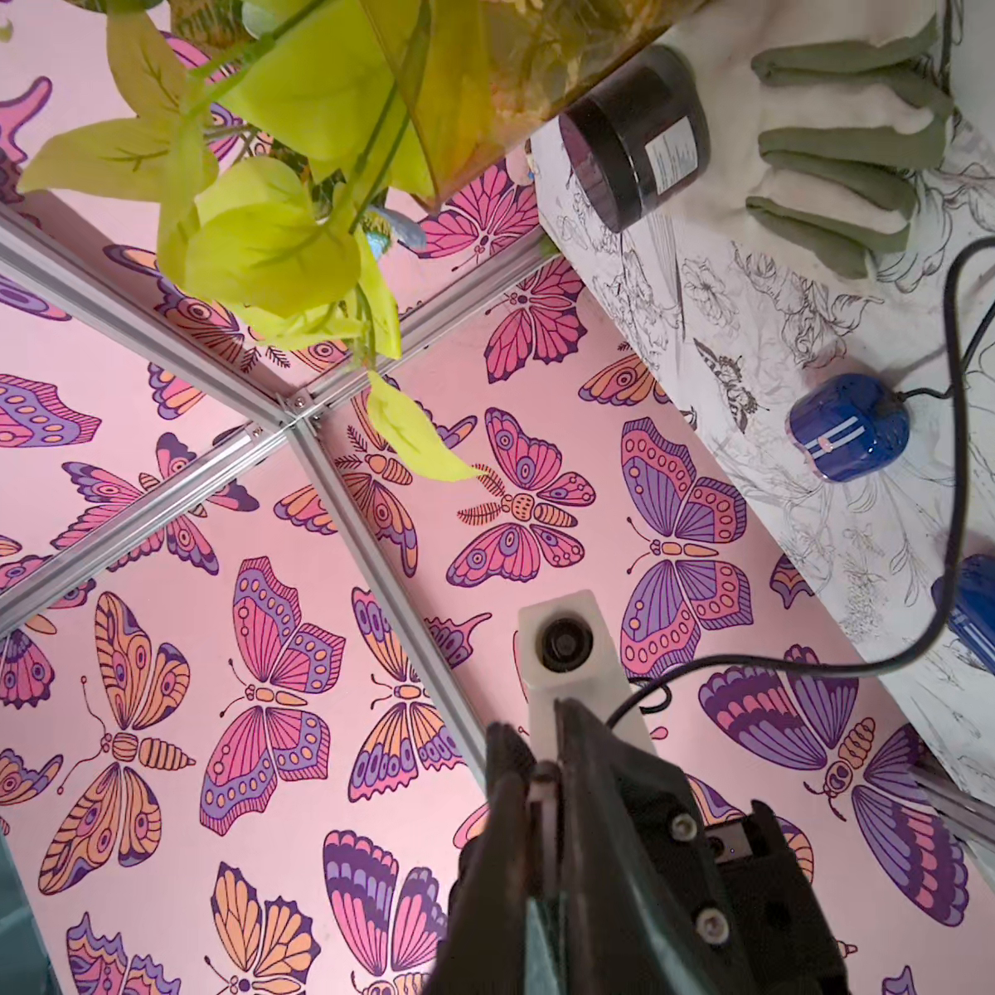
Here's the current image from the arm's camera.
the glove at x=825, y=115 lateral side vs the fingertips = Right.
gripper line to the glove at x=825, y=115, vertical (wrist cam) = Up 4.5 inches.
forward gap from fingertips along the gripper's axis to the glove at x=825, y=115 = 8.4 inches.
